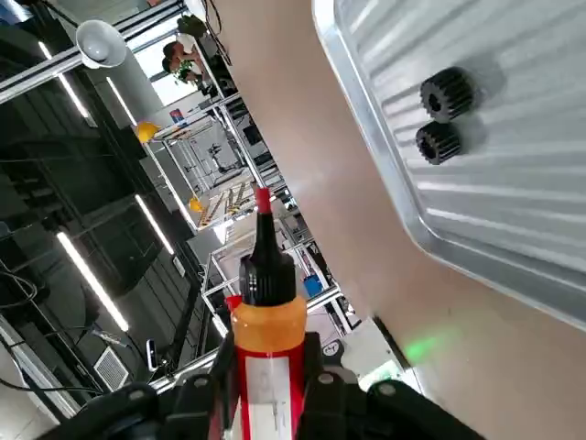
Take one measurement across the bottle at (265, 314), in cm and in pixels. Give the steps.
Actual size ≈ 2.7 cm
Edge pixels: (232, 314), (306, 314)
Apparent size = 306 − 232 = 74 px
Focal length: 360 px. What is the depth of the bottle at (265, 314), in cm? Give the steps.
Depth = focal length × actual size / apparent size = 360 × 2.7 / 74 = 13.1 cm
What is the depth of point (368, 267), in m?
0.590
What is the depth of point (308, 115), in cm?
46.2
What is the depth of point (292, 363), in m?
0.128
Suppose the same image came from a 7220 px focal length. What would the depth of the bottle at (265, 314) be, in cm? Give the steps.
Depth = focal length × actual size / apparent size = 7220 × 2.7 / 74 = 263.4 cm
